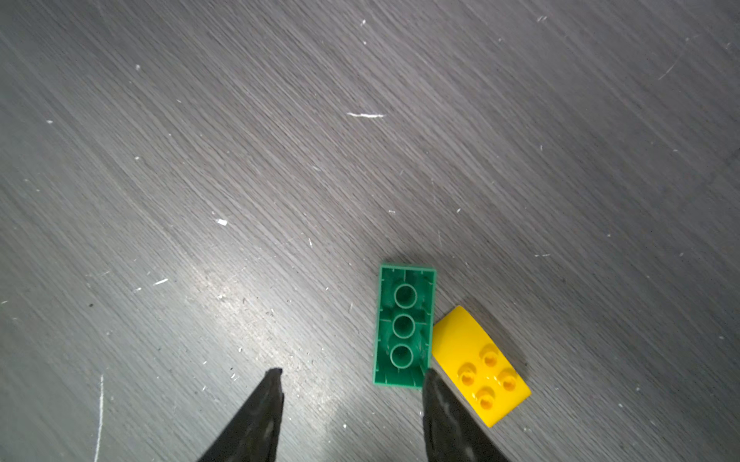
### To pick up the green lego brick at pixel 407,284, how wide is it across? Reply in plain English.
That'd be about 3.1 cm.

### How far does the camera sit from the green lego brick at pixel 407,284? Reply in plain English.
Its depth is about 14.7 cm.

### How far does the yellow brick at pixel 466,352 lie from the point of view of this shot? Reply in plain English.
Somewhere near 14.8 cm.

